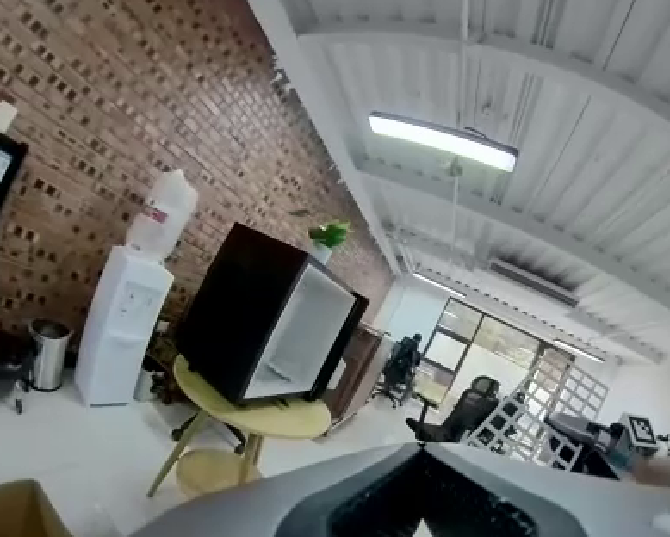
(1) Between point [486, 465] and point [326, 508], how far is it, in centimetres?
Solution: ~5.6 centimeters
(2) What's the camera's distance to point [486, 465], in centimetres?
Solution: ~6.1 centimeters
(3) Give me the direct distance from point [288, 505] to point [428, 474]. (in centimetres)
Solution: ~5.7 centimeters
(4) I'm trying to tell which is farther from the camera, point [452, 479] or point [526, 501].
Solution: Point [452, 479]
